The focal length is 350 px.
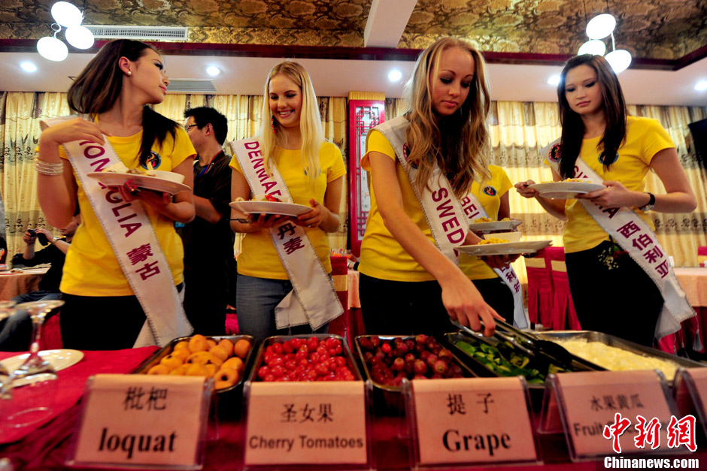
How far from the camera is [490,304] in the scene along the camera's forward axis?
1576 millimetres

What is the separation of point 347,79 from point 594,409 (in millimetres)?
5512

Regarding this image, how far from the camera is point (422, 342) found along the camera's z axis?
978 mm

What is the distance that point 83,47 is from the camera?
3.68 metres

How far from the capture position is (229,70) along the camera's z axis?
508cm

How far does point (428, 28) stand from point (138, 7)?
4.11 meters

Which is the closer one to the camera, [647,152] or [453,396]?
[453,396]

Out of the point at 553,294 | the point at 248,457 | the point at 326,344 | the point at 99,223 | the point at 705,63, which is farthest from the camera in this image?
the point at 705,63

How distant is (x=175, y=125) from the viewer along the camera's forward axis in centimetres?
155

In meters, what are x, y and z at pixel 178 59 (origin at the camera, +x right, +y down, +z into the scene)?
(-2.37, -2.38, 4.72)

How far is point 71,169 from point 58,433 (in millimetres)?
1199

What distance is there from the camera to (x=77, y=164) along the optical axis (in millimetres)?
1394

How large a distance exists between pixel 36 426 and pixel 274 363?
0.44 m

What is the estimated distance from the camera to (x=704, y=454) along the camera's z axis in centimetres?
57

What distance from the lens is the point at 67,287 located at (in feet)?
4.21

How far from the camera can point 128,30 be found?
5008 millimetres

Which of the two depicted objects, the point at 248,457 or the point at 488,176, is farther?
the point at 488,176

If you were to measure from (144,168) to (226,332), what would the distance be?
1.94 m

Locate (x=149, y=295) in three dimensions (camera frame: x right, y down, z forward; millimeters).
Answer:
(-817, 241, 1396)

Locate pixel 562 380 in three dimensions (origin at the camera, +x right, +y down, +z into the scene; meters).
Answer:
(0.36, 0.25, 0.60)

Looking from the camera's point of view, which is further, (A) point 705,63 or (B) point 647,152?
(A) point 705,63

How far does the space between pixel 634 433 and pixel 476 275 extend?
0.99 metres

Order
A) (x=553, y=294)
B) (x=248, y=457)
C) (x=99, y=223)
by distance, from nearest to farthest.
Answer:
1. (x=248, y=457)
2. (x=99, y=223)
3. (x=553, y=294)
